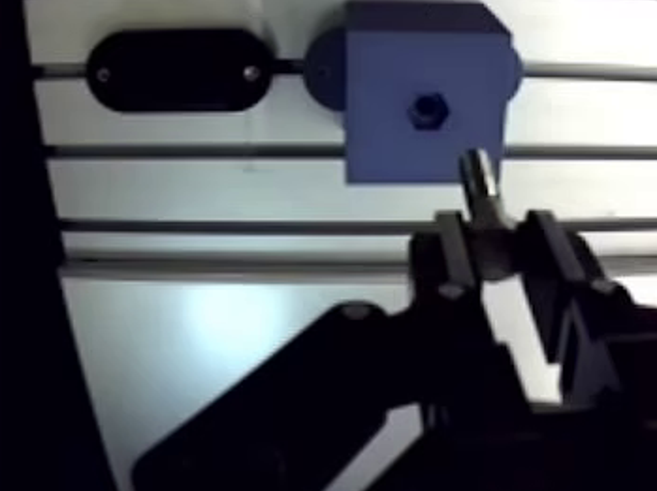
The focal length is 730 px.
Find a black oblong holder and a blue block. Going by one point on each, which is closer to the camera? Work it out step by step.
Black oblong holder: pixel (159, 70), depth ≈ 37.4 cm
Blue block: pixel (430, 55), depth ≈ 31.7 cm
Compare the depths: 31.7 < 37.4
Answer: blue block
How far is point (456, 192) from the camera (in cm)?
42.5
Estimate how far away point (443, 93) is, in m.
0.325
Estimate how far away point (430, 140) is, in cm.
33.4
